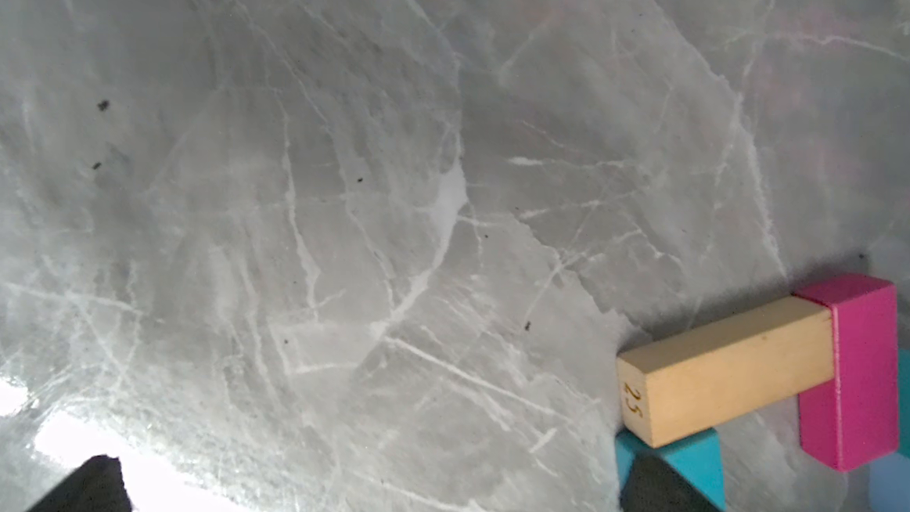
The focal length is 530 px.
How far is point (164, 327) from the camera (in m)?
0.14
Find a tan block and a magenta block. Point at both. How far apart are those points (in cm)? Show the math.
Tan block: at (698, 378), depth ≈ 16.9 cm
Magenta block: at (849, 410), depth ≈ 18.6 cm
Difference across the image ≈ 6.6 cm
Depth difference = 18.6 - 16.9 = 1.7 cm
Distance = √(difference across the image² + depth difference²) = √(6.6² + 1.7²) = 6.8 cm
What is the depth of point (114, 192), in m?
0.13
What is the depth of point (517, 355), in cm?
16.7
